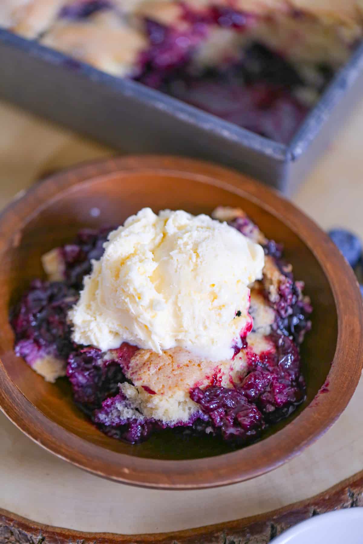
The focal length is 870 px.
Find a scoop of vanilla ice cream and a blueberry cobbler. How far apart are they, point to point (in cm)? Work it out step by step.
Scoop of vanilla ice cream: at (170, 286), depth ~ 32.9 cm
Blueberry cobbler: at (171, 327), depth ~ 33.0 cm
Offset in the image plane ~ 1.6 cm
Depth offset = 33.0 - 32.9 = 0.1 cm
Distance = sqrt(offset in the image plane**2 + depth offset**2) = sqrt(1.6**2 + 0.1**2) = 1.6 cm
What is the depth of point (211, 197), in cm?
39.0
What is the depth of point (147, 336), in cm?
33.0
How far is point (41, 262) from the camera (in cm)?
38.5
